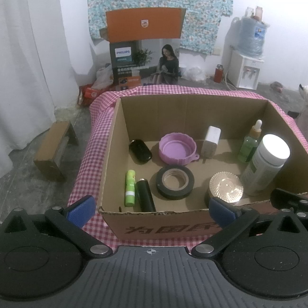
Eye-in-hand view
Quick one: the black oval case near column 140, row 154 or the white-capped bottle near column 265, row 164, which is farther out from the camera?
It's the black oval case.
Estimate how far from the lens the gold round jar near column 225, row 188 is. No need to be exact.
238 millimetres.
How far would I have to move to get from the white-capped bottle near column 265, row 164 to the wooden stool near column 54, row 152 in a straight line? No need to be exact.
It comes to 803 millimetres.
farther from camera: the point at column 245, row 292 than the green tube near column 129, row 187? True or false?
false
